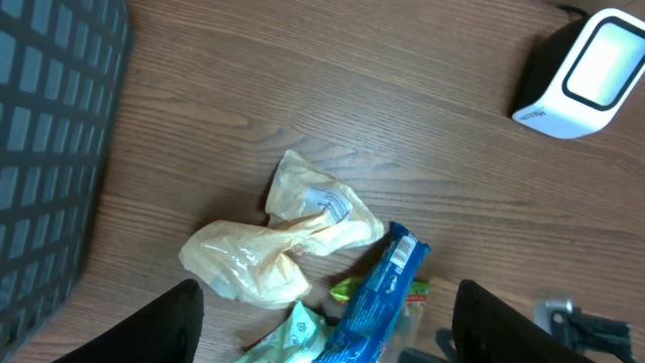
dist the point at (255, 134) to the point at (431, 177) (inches)? Answer in JSON.

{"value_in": 8.7}

Between the point at (489, 142) and the point at (578, 344), what's closest to the camera? Answer in JSON.

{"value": "point at (578, 344)"}

Does the point at (287, 210) appear deeper in the image than the point at (434, 305)? Answer in JSON.

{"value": false}

Could you tell me how far apart the point at (578, 344) and the point at (489, 142) really are (inches)? Answer in JSON.

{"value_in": 10.2}

What's the depth of the point at (431, 177) in this frame (inches)? Answer in JSON.

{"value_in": 16.1}

Depth to the point at (320, 142), please. Measure in inches. Answer in JSON.

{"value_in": 15.2}

How far away does the point at (255, 134) sit from the point where this was shot (inches)? Answer in JSON.

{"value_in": 14.8}

The point at (320, 142) is how far from the point at (434, 305) (inches)? Answer in JSON.

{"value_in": 9.9}

